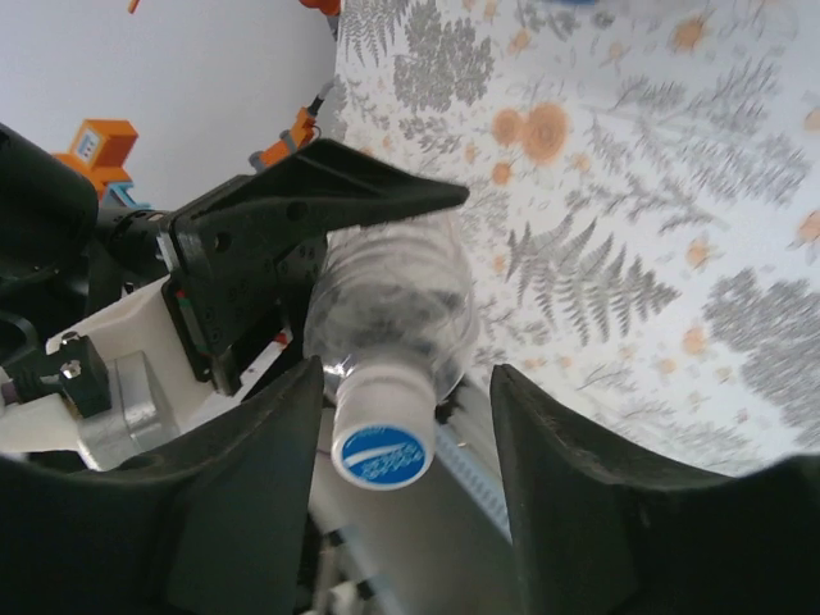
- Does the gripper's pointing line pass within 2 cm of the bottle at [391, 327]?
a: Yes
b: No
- a: Yes
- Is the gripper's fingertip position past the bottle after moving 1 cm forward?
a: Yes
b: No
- b: No
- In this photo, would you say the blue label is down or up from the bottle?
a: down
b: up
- a: down
